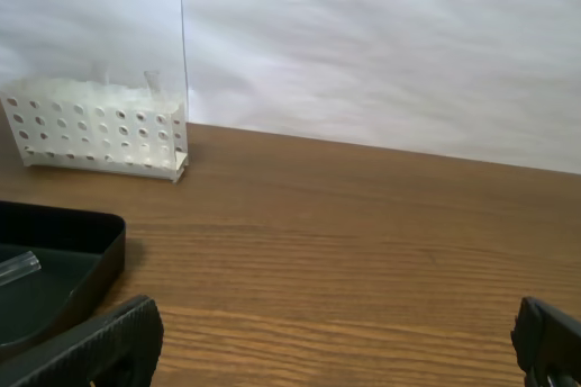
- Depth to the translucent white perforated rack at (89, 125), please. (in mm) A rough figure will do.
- roughly 408 millimeters
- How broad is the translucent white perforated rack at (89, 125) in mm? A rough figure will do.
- roughly 98 millimeters
